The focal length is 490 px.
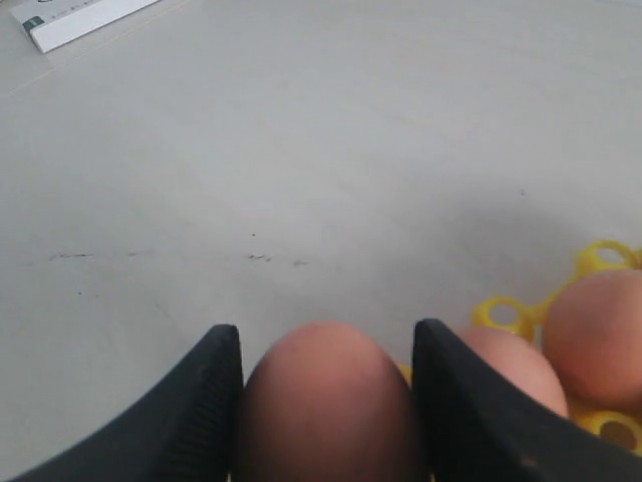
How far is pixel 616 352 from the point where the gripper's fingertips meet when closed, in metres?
0.086

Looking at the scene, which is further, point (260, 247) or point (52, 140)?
point (52, 140)

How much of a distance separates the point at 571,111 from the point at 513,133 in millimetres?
40

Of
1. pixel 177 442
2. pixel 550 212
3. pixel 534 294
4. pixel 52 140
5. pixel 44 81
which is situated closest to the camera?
pixel 177 442

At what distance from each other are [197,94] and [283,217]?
0.576ft

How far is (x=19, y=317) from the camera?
11.10 inches

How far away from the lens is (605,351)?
0.145 m

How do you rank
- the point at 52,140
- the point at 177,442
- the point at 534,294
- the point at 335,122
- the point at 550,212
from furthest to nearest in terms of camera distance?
the point at 52,140, the point at 335,122, the point at 550,212, the point at 534,294, the point at 177,442

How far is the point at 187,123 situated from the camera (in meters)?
0.389

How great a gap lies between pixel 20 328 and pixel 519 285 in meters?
0.265

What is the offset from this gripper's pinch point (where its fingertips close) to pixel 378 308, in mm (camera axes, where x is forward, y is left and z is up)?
(123, -27, -9)

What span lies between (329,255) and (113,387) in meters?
0.125

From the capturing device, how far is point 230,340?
10.7cm

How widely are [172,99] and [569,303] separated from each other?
13.93 inches

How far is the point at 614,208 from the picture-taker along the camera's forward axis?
0.259m

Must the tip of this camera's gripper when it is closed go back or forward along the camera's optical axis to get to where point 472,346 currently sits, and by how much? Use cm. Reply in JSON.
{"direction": "forward", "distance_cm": 2.2}

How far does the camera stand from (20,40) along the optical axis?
56.5 centimetres

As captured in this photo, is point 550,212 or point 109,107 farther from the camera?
point 109,107

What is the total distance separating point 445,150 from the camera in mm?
313

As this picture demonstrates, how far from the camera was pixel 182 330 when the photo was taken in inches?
10.04

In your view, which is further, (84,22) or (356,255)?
(84,22)

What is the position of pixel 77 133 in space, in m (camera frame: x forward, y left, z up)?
(0.406, 0.197, 0.072)

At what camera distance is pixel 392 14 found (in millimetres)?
449

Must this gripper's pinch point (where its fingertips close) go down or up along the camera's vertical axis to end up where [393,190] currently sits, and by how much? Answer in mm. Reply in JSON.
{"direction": "up", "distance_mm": 52}

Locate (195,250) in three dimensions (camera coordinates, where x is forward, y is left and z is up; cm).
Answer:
(29.2, 7.4, -1.7)

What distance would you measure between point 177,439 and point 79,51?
21.16 inches

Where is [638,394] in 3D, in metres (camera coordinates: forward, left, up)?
(0.144, -0.092, -0.050)
